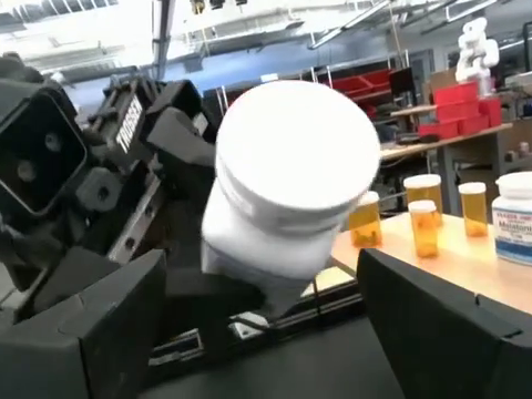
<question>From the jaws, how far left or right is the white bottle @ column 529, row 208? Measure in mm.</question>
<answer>Right: 268 mm.</answer>
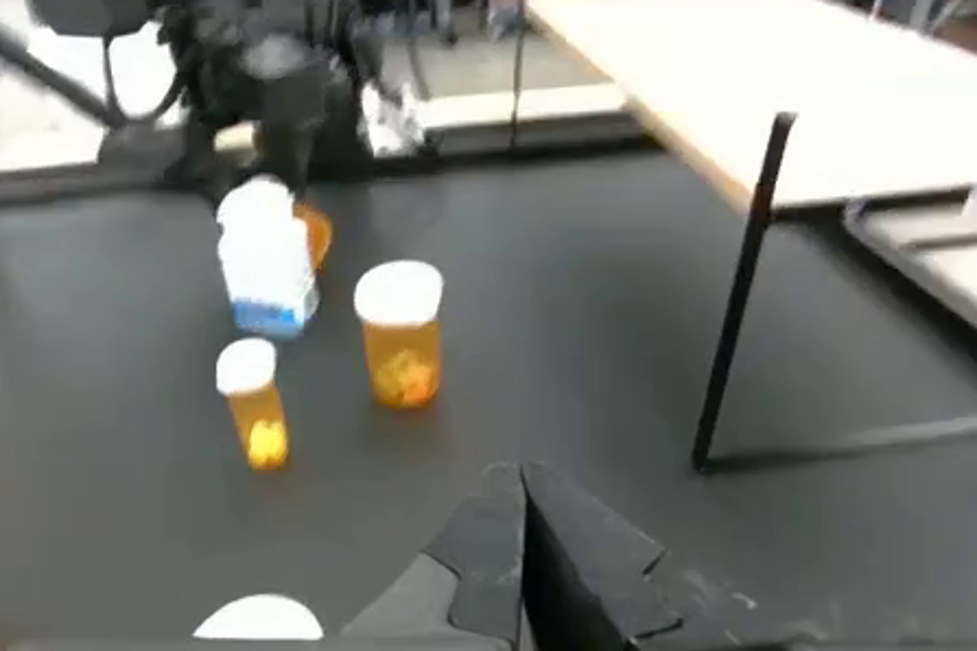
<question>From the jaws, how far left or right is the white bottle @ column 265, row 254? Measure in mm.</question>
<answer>Left: 122 mm.</answer>
